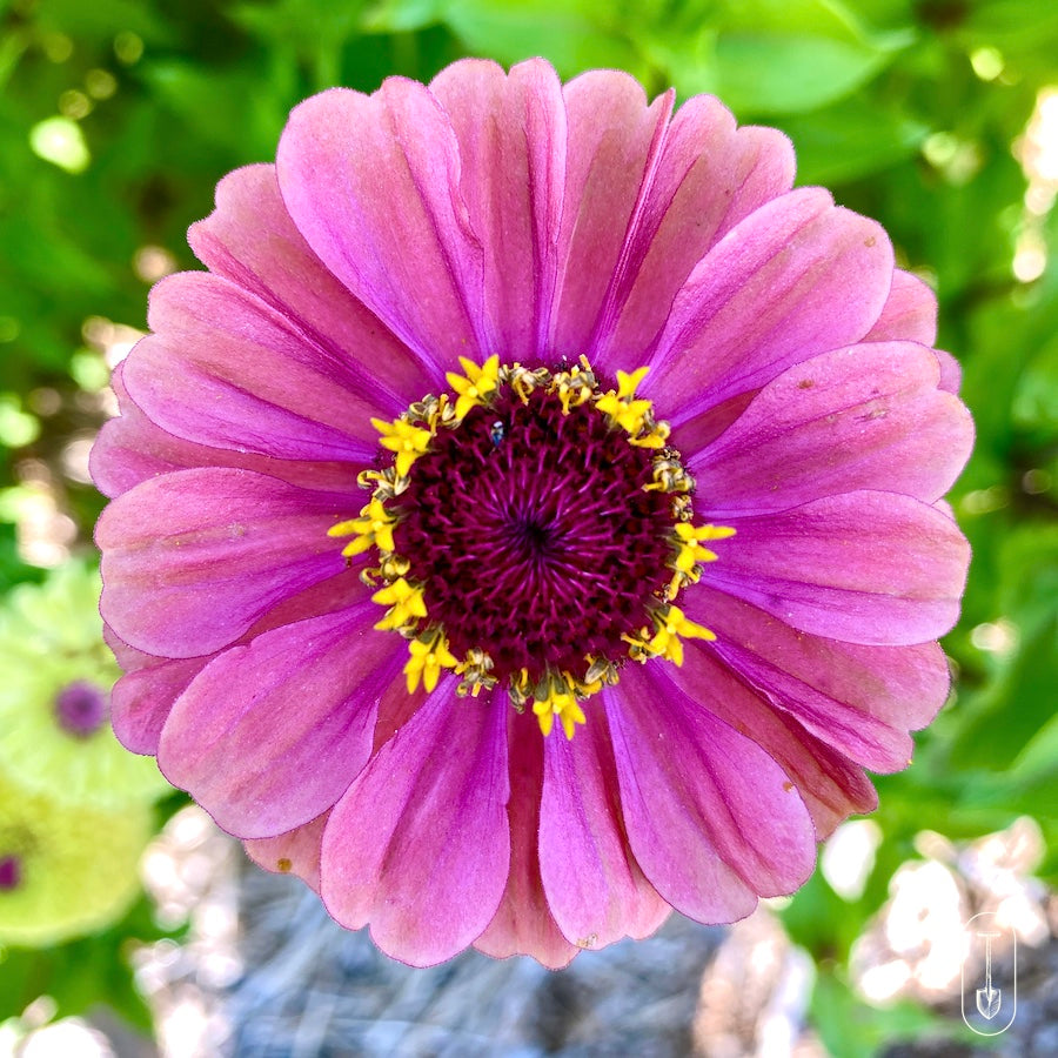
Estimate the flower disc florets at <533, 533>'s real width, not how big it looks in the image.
0.027 metres.

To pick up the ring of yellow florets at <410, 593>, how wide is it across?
0.031 metres.

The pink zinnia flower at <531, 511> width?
0.067 metres.

